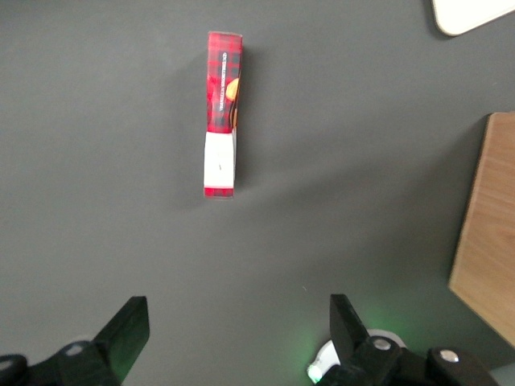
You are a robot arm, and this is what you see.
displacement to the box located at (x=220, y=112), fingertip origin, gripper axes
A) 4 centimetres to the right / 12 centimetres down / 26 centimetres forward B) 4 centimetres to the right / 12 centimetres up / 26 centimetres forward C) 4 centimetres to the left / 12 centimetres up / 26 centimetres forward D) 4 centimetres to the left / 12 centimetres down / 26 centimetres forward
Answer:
C
